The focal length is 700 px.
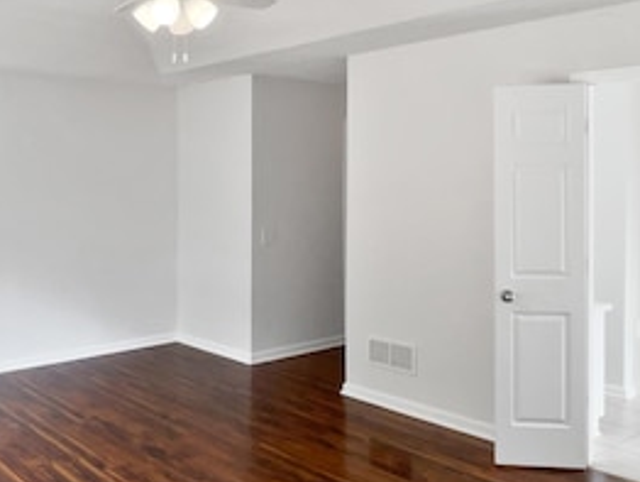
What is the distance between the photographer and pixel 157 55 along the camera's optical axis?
588 cm

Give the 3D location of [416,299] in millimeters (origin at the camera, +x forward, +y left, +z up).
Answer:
(4966, -602, -396)

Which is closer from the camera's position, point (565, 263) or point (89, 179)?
point (565, 263)

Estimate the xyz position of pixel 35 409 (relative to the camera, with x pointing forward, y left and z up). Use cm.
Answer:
(465, 201, -119)

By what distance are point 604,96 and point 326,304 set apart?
2.89 metres

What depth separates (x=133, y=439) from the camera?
13.9ft

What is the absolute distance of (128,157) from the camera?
632 centimetres

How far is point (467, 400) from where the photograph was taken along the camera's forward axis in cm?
473

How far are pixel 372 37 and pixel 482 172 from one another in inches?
43.2

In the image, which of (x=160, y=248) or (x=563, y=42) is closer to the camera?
(x=563, y=42)

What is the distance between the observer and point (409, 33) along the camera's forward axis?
4.52m

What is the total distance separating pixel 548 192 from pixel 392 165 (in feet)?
3.81

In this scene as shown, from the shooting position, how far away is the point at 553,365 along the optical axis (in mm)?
4230

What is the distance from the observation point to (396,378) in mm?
5100

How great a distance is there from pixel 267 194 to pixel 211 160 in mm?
661

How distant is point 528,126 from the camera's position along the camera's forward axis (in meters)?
4.18

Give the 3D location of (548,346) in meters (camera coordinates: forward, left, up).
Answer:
(4.24, -1.22, -0.59)

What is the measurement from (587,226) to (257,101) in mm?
2974

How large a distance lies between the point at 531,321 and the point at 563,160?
911 millimetres

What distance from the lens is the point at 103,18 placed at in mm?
5128
